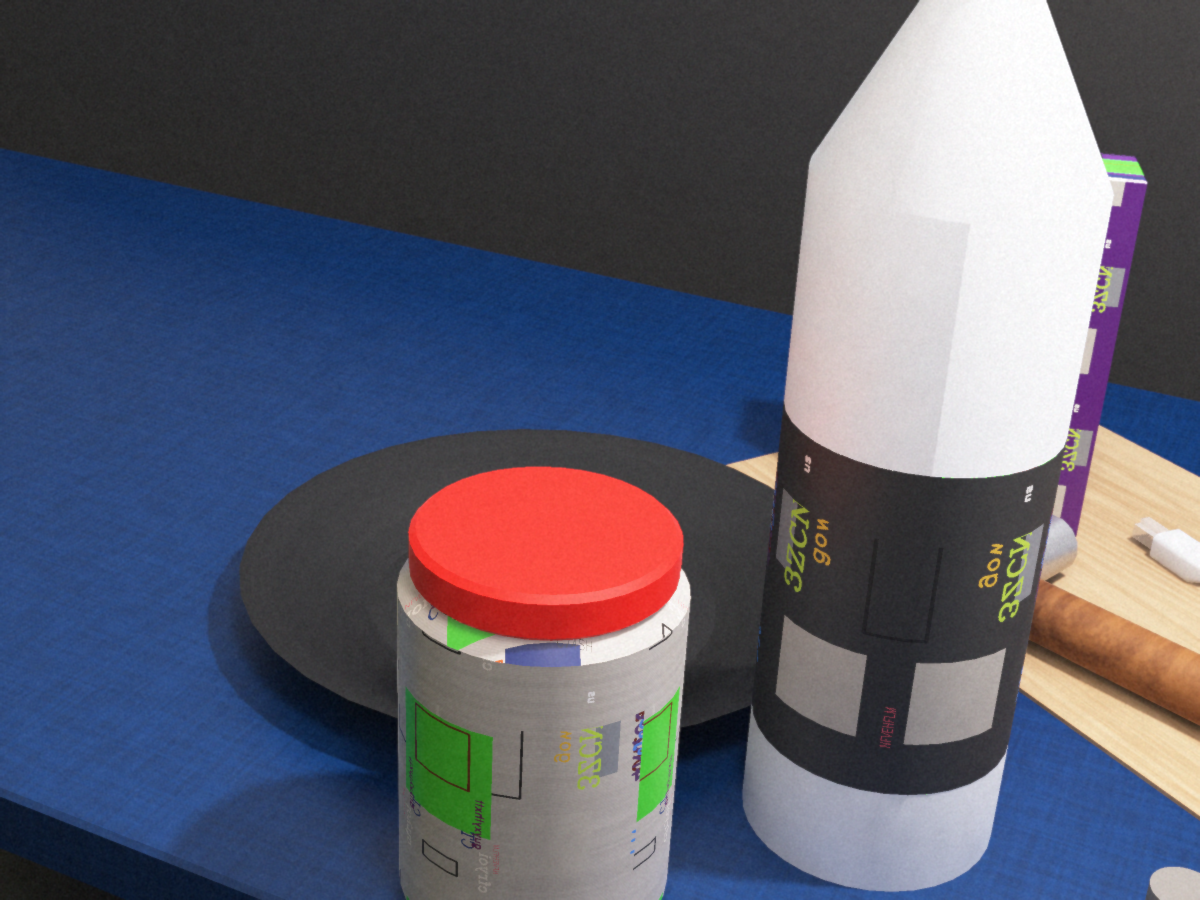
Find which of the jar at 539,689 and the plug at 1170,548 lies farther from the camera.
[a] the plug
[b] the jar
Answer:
[a]
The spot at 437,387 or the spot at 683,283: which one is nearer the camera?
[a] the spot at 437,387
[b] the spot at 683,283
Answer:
[a]
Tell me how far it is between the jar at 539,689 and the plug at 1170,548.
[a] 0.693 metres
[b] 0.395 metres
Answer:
[b]
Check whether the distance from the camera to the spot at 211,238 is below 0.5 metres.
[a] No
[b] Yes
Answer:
[a]
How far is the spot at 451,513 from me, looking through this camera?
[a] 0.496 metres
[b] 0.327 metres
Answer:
[a]
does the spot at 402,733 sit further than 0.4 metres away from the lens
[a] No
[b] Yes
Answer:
[b]
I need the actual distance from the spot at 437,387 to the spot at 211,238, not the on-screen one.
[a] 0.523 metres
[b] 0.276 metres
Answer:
[b]
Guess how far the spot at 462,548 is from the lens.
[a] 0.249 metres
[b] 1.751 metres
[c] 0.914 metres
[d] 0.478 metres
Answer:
[d]
